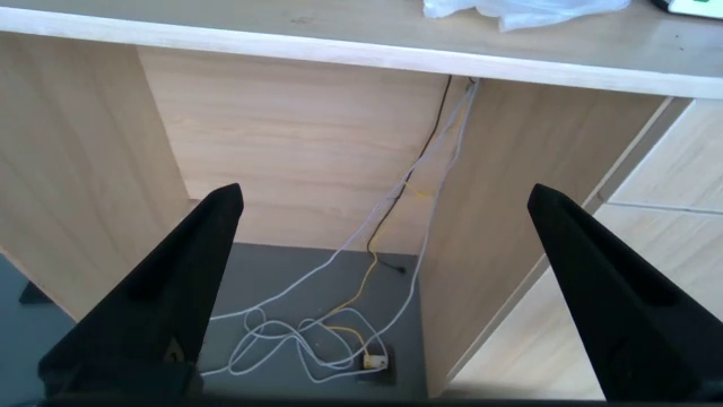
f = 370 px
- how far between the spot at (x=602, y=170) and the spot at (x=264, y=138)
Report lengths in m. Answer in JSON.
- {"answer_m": 0.812}
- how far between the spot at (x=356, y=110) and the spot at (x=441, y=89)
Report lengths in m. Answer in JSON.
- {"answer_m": 0.212}
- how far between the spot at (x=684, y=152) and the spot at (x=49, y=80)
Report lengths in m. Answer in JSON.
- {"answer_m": 0.894}
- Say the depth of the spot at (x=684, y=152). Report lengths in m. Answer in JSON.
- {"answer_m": 0.373}
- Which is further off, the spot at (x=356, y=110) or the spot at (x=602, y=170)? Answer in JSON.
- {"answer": "spot at (x=356, y=110)"}
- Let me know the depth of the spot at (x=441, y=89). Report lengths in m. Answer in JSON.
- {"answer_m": 0.888}
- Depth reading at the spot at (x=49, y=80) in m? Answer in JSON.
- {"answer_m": 0.618}
